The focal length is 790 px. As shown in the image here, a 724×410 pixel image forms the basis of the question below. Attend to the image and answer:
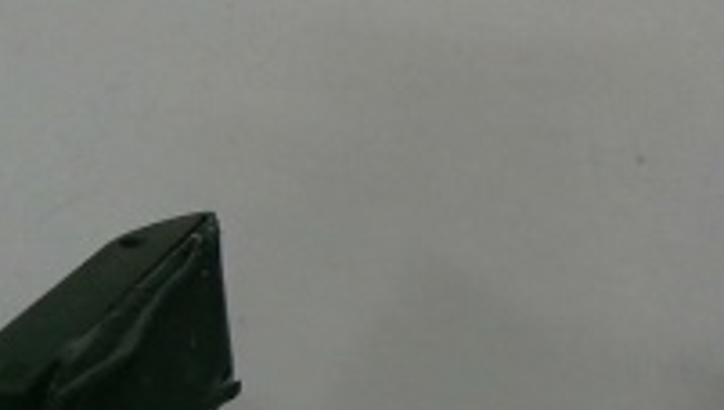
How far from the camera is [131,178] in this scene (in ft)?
0.513

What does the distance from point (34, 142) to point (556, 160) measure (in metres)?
0.101

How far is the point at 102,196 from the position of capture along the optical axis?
0.509ft

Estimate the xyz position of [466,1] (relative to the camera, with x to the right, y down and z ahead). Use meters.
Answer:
(0.023, -0.043, 0.166)

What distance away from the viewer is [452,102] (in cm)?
15.4

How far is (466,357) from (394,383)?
13 millimetres

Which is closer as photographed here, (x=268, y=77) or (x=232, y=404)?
(x=232, y=404)

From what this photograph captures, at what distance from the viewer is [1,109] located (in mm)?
169

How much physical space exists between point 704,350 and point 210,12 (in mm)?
121

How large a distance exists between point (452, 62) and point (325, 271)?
0.166 feet

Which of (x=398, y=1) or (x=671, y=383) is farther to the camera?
(x=398, y=1)

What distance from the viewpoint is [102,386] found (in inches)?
2.81

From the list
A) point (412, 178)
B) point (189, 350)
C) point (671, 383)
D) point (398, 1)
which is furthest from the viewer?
point (398, 1)

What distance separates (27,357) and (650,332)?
0.314 feet

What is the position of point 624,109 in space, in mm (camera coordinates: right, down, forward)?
(51, -19, 147)

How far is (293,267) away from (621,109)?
2.72 inches

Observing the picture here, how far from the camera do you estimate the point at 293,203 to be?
0.149 meters

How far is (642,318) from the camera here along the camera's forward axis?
5.05 inches

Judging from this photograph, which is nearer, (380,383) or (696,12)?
(380,383)

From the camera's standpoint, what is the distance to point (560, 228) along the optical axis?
5.44 inches

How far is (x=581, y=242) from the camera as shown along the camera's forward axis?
13.6cm

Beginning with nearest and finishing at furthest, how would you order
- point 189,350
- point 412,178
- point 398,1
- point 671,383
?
point 189,350
point 671,383
point 412,178
point 398,1

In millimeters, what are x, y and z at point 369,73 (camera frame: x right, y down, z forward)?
(2, -27, 160)
